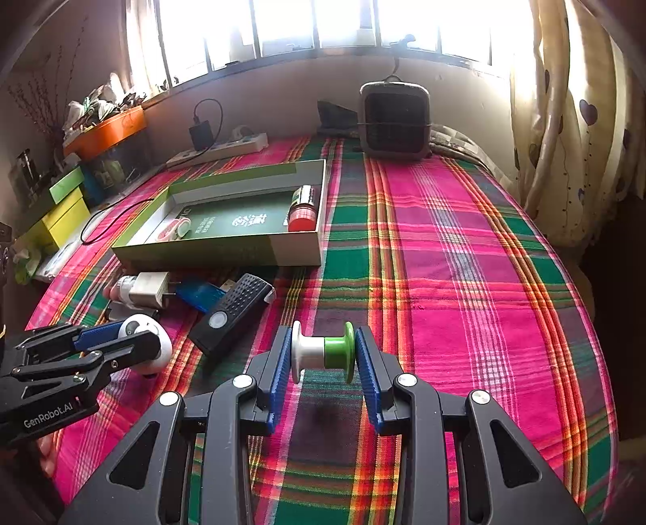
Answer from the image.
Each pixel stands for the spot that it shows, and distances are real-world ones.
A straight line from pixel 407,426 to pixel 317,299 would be 12.8 centimeters long.
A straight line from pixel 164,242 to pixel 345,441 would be 21.8 centimeters long.
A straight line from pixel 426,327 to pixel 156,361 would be 18.7 centimeters long.
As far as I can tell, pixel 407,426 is 6.3 centimeters from the camera.
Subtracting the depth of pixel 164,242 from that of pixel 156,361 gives -6.5 centimeters.
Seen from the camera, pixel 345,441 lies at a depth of 11.2 centimeters.
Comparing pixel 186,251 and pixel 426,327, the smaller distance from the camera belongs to pixel 426,327.
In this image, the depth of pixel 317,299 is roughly 18.4 centimeters.
